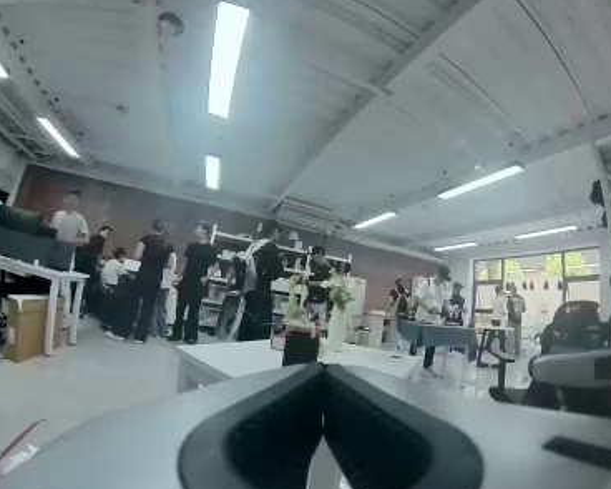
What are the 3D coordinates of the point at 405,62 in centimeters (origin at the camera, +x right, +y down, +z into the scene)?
(77.4, -143.6, 162.5)

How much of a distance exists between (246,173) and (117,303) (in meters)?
2.878

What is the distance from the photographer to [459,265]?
4.875 meters

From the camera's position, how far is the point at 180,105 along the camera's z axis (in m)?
2.637

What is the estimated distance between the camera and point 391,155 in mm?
3111

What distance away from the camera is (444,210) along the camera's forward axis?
14.289ft

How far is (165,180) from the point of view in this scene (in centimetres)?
444.8

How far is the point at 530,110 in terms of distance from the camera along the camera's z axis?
177.5cm

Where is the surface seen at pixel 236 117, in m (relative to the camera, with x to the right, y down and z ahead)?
(-0.841, -1.533, 2.797)

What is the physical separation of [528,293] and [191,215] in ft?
23.156

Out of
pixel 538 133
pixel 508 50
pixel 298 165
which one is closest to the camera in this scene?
pixel 508 50

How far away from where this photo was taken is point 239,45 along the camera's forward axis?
1.409 metres

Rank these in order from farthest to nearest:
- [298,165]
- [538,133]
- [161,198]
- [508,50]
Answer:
1. [161,198]
2. [298,165]
3. [538,133]
4. [508,50]

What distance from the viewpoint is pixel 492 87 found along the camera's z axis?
1698mm

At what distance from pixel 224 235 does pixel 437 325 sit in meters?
3.831

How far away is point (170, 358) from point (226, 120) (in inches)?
114.94

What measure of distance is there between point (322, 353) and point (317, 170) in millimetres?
3290

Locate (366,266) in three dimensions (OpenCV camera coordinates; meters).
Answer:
(1.189, 0.443, 4.810)

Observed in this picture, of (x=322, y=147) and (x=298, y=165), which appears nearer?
(x=322, y=147)

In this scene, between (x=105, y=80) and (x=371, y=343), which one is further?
(x=371, y=343)

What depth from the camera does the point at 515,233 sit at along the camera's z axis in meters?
4.171

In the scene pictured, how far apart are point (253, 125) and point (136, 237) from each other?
3.045 metres
